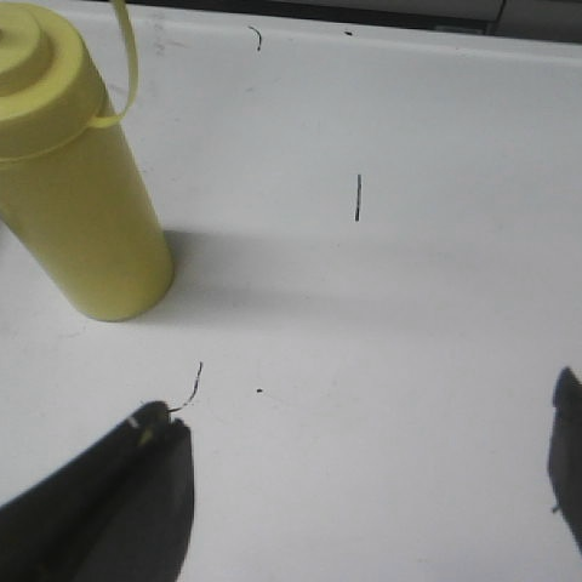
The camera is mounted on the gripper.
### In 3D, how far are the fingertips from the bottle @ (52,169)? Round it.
7 in.

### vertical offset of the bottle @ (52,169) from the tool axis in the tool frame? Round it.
1 in up.

